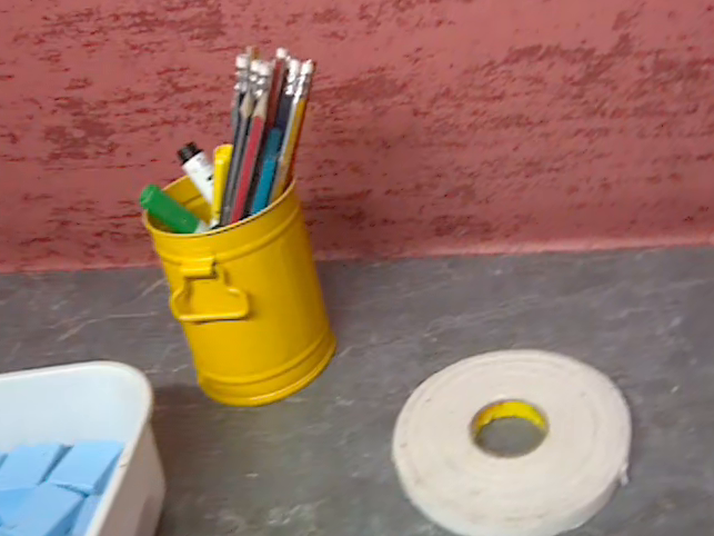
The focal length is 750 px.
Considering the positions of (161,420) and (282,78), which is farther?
(161,420)

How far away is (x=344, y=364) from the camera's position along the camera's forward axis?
0.485 m

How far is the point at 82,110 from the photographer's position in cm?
61.1

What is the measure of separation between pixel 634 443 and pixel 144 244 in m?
0.450

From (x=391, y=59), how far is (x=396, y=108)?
0.112ft

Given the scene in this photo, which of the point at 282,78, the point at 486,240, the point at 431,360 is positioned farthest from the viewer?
the point at 486,240

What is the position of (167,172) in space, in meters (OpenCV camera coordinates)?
(-0.153, -0.073, 0.620)

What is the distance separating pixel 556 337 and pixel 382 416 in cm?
11.9

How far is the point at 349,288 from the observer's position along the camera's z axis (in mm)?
559

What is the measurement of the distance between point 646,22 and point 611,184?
110mm

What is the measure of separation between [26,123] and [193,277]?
30.1 cm

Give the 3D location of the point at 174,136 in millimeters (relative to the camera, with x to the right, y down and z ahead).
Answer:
(-142, -98, 601)

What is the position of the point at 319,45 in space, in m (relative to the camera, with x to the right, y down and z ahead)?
(-0.025, -0.148, 0.528)

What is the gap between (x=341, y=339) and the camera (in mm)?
508

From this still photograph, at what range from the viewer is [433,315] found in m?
0.508

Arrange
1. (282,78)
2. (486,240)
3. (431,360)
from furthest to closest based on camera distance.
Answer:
(486,240) > (431,360) > (282,78)

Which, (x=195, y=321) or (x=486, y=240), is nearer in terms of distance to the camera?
(x=195, y=321)

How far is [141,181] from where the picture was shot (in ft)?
2.077

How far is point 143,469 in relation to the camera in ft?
1.218

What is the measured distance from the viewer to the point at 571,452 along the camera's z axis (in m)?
0.370

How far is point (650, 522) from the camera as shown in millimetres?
339

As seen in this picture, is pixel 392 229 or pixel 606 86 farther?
pixel 392 229

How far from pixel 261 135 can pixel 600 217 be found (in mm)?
270
